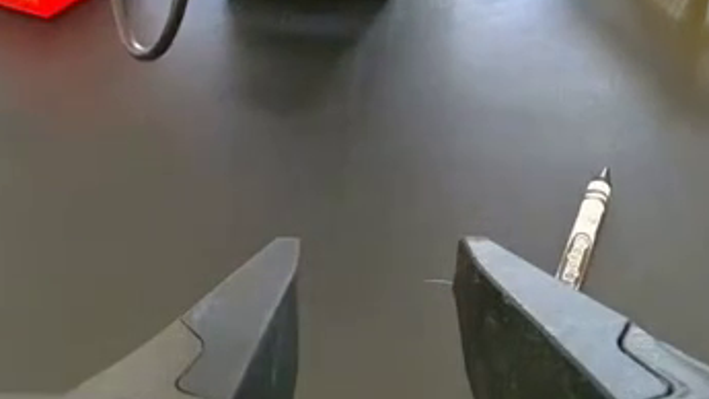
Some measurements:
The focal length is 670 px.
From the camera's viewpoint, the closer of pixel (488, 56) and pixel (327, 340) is pixel (327, 340).
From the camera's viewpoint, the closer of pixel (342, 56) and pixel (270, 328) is pixel (270, 328).
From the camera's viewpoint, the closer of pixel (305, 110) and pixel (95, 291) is pixel (95, 291).
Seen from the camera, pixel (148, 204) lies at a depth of 311 mm.
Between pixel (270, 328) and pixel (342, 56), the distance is 325 mm.
